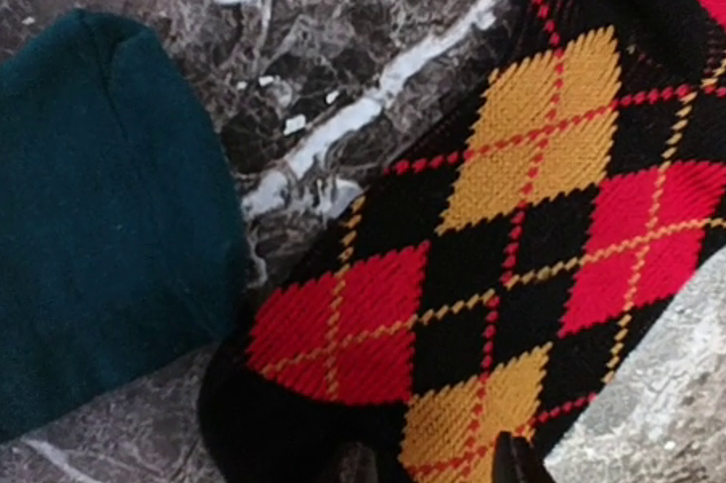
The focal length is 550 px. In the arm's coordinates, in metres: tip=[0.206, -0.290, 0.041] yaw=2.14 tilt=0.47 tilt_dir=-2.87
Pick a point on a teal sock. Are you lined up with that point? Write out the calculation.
Teal sock: at (50, 249)
Going straight down, the gripper lands at: (417, 412)
Error right in the image ≈ -0.083 m
Error up in the image ≈ 0.035 m
Image right, in the arm's axes = (cos(yaw), sin(yaw)) = (cos(2.14), sin(2.14)) = (-0.539, 0.842)
Image up, in the arm's axes = (-sin(yaw), cos(yaw)) = (-0.842, -0.539)
Move = error right × image right + error up × image up = -0.083 × (-0.539, 0.842) + 0.035 × (-0.842, -0.539) = (0.015, -0.089) m
New position = tip + move = (0.206, -0.290) + (0.015, -0.089) = (0.221, -0.379) m
Length of the move = √(0.015² + (-0.089)²) = 0.090 m
Lined up (within 0.02 m)? 0.090 ≥ 0.02, so no
